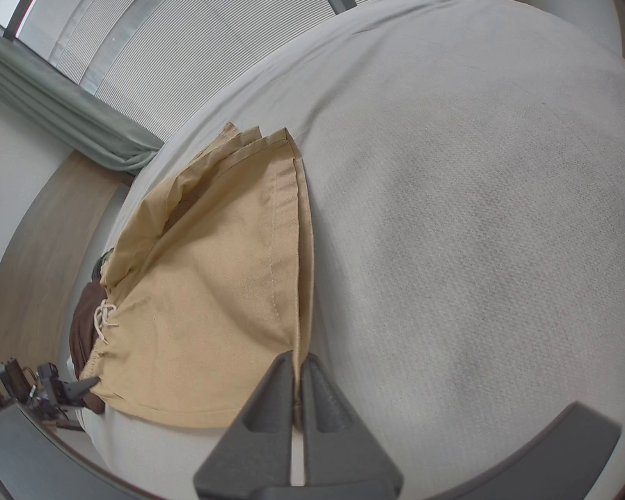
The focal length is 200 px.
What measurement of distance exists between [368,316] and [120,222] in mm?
1055

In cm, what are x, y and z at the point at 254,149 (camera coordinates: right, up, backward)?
(-5.5, 9.8, -17.9)

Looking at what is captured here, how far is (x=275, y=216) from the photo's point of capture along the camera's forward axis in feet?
0.475

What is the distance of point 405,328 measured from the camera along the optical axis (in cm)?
8.9

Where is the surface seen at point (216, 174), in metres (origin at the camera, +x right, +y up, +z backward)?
(-0.096, 0.077, -0.184)

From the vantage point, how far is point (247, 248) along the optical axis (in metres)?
0.146

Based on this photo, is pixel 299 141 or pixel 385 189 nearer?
pixel 385 189

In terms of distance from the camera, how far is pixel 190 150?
43.4 cm

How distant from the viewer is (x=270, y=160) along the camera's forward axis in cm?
17.8

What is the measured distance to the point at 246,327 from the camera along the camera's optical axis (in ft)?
0.390

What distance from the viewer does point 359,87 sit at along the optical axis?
0.187 metres

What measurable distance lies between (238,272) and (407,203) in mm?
121

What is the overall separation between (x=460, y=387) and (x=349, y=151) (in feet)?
0.547

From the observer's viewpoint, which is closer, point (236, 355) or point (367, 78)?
point (236, 355)

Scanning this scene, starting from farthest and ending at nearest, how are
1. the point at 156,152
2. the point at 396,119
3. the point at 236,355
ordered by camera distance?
1. the point at 156,152
2. the point at 396,119
3. the point at 236,355

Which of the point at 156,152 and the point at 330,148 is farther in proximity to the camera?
the point at 156,152

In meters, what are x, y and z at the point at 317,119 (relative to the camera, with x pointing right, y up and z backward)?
(0.007, 0.139, -0.194)

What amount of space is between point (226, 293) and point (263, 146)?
0.455ft

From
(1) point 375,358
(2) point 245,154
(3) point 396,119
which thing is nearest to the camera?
(1) point 375,358

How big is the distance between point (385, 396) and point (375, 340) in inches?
1.08

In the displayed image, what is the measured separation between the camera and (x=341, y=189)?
142mm

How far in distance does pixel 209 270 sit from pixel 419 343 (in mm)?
156

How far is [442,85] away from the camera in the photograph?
13.2 cm
